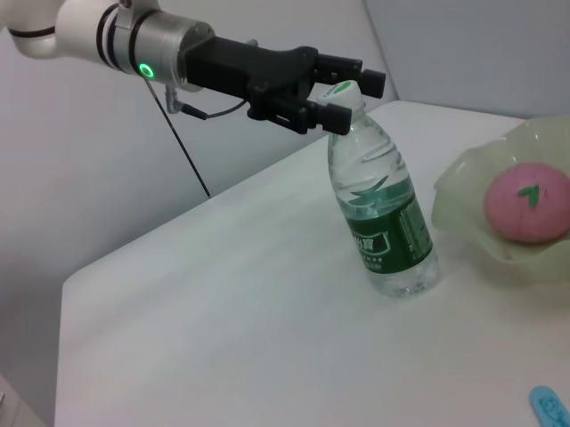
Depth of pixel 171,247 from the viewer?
734 millimeters
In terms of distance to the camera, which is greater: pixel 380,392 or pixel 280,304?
pixel 280,304
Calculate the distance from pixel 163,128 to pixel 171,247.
202 millimeters
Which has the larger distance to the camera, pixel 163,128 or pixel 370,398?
pixel 163,128
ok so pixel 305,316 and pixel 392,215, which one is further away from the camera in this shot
pixel 305,316
